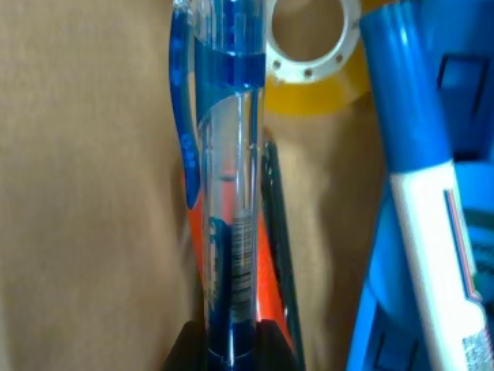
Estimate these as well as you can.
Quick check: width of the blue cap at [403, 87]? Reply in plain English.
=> The physical width of the blue cap at [403, 87] comes out to 1.3 centimeters.
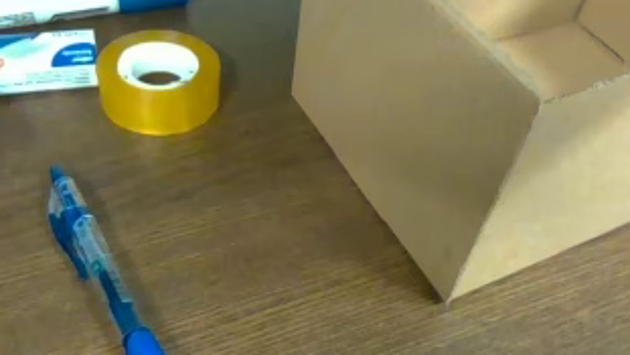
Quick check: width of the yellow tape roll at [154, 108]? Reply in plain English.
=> The physical width of the yellow tape roll at [154, 108] comes out to 5.3 centimeters.
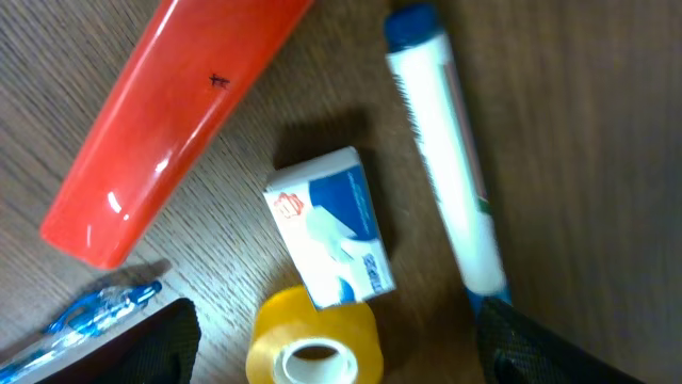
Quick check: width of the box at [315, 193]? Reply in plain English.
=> The physical width of the box at [315, 193] comes out to 3.0 centimeters.
